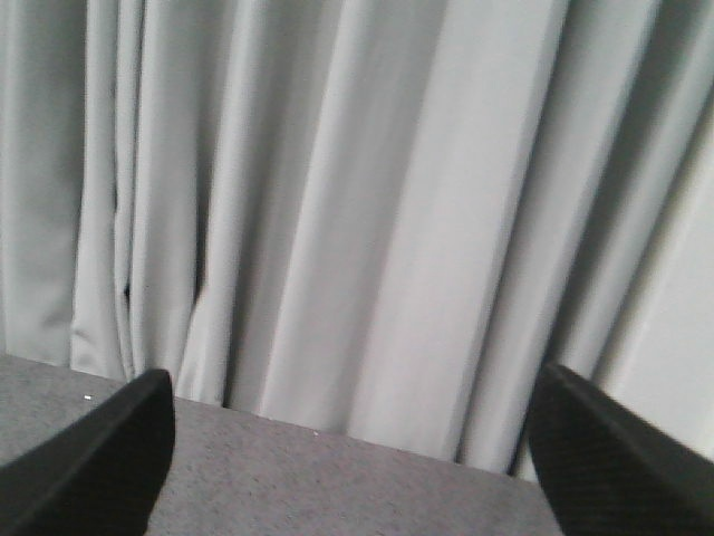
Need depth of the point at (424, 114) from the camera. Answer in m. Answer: around 0.586 meters
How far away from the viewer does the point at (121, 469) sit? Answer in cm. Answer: around 8.7 centimeters
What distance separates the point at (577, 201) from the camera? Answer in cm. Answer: around 56.5 centimeters
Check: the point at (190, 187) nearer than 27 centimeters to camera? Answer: nope
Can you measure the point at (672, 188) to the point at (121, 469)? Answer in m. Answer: around 0.611 meters
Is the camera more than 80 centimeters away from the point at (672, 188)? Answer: nope
